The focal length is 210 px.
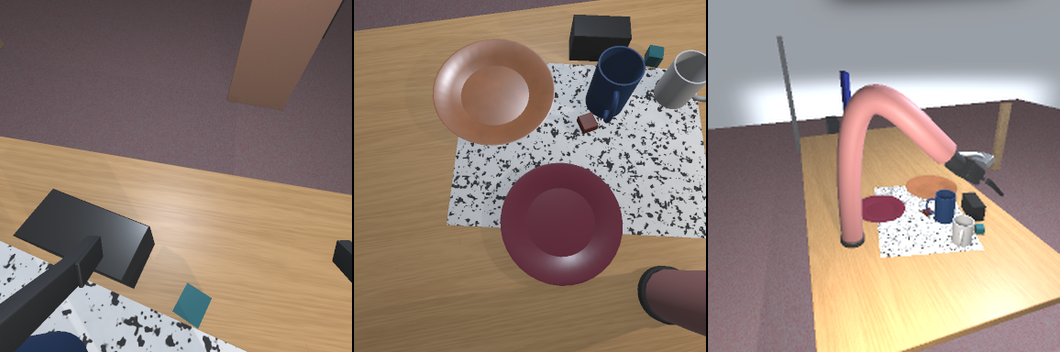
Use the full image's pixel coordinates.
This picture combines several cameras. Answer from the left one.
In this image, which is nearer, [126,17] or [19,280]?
[19,280]

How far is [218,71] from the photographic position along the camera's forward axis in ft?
5.238

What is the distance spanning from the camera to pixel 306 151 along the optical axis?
3.919ft

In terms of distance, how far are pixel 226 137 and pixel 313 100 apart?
2.569 ft

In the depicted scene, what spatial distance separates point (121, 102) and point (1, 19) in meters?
1.429

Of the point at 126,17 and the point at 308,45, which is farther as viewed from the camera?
the point at 126,17

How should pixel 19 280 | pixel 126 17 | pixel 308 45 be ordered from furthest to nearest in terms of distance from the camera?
pixel 126 17, pixel 308 45, pixel 19 280

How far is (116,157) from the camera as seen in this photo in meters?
0.350

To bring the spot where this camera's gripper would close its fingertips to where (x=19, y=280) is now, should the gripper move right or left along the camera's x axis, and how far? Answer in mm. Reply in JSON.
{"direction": "left", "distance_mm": 193}

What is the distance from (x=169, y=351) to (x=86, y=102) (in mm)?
1428

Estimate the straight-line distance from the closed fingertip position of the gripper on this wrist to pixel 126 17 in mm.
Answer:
2451

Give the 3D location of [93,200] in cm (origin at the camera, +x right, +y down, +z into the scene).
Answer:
(-11.4, 3.4, 31.0)

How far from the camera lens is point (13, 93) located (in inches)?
55.16

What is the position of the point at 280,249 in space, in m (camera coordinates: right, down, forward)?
(0.140, 0.099, 0.271)

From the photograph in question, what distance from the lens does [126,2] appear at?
2173 mm

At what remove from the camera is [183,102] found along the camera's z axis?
4.583ft

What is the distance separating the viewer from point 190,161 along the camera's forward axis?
3.770ft

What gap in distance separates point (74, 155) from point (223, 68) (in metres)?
1.600

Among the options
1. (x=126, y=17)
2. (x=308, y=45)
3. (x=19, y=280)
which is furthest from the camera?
(x=126, y=17)

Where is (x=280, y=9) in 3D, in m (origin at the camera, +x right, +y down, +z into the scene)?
(0.488, -0.773, 0.944)

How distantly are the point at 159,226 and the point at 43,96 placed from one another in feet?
4.806

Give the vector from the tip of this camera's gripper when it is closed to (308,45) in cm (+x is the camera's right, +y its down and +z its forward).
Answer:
(66.3, -70.6, 93.6)

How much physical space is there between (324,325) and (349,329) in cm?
2.9

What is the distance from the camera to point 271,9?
95.3 cm

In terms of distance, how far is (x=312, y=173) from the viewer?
1115 millimetres
